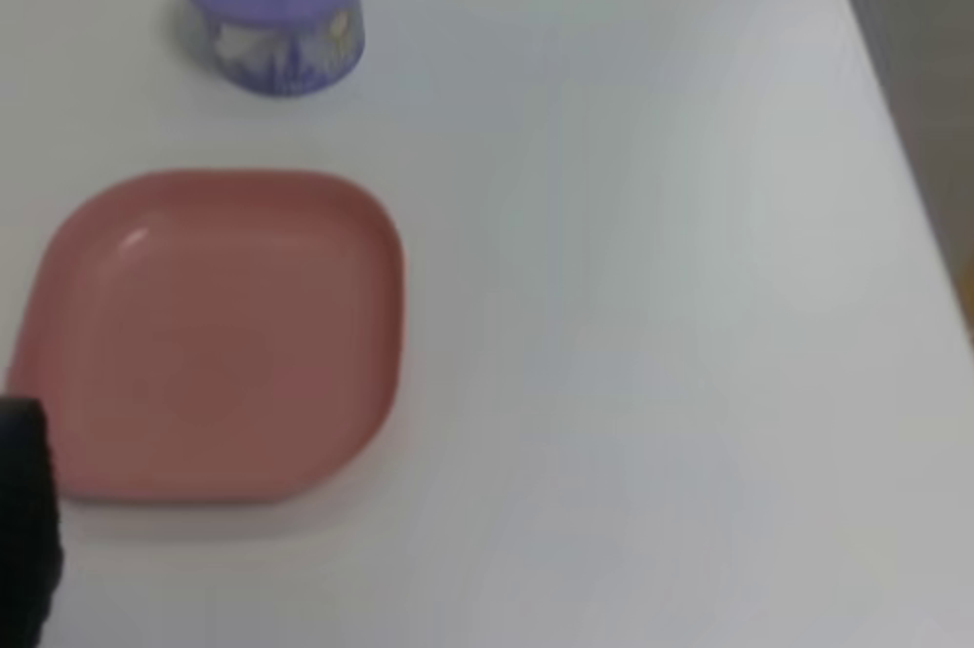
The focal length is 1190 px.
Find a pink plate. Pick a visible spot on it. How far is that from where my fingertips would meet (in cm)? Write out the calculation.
Where the fingertips would meet: pixel (551, 476), depth ~ 12.0 cm
Pink plate: pixel (207, 350), depth ~ 43.9 cm
Ahead = object depth - fingertip depth = 43.9 - 12.0 = 31.9 cm
Right of the fingertips ~ -12.0 cm
Down from the fingertips ~ 3.2 cm
Distance = sqrt(ahead**2 + right**2 + down**2) = sqrt(31.9**2 + (-12.0)**2 + 3.2**2) = 34.2 cm
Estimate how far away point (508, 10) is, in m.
0.560
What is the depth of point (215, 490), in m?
0.403
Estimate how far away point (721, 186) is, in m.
0.497
